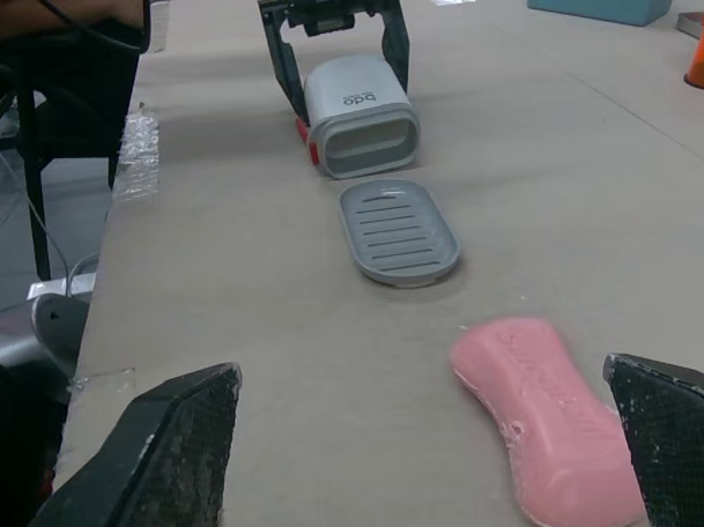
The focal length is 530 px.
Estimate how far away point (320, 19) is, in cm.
35.7
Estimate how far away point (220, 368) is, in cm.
9.4
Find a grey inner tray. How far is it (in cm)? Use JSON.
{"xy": [403, 243], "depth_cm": 28.4}
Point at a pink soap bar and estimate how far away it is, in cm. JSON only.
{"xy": [577, 489], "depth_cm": 16.2}
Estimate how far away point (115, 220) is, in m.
0.316
